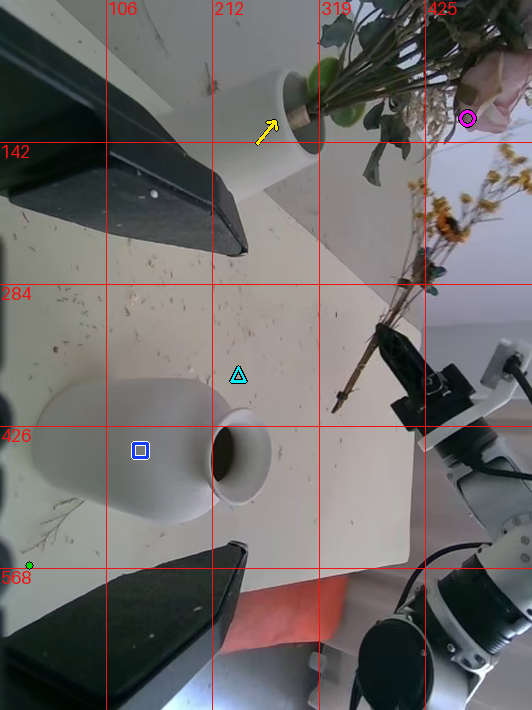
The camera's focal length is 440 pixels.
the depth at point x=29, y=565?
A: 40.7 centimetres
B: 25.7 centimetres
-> B: 25.7 centimetres
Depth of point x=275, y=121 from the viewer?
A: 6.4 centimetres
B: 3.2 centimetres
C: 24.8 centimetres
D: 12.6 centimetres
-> C: 24.8 centimetres
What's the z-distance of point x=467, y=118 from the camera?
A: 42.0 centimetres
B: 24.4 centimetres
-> B: 24.4 centimetres
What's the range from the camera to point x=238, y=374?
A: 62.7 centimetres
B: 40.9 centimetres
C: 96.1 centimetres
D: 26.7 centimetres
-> B: 40.9 centimetres
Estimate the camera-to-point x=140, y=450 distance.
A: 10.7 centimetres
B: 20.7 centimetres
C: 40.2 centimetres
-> B: 20.7 centimetres
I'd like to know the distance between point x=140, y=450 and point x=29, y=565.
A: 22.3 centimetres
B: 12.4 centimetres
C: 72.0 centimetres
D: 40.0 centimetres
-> B: 12.4 centimetres
